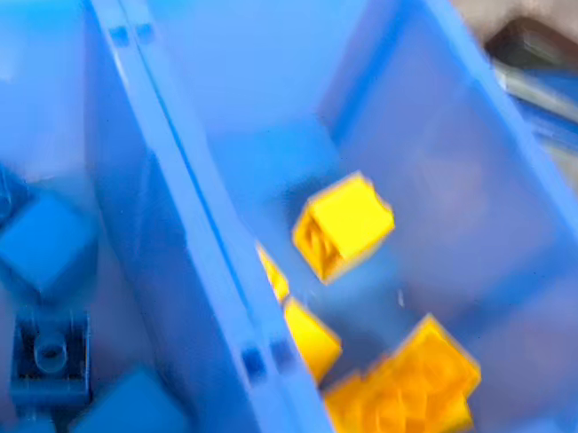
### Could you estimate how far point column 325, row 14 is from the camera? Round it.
13 in.

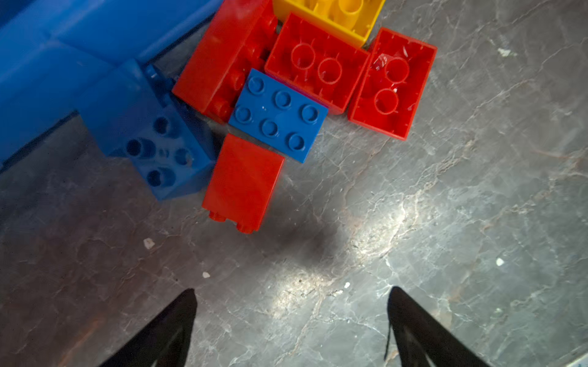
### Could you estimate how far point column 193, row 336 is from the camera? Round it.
6 in.

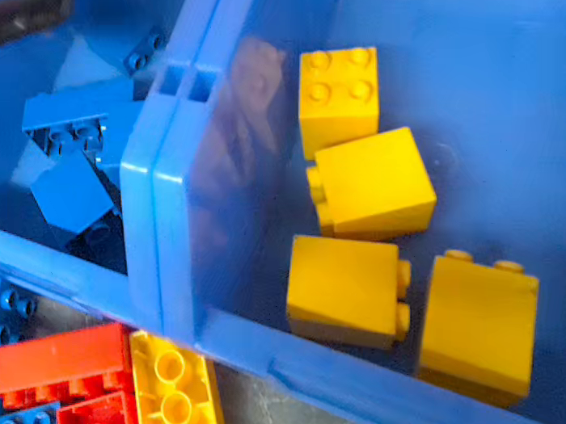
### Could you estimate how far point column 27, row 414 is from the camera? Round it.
9 in.

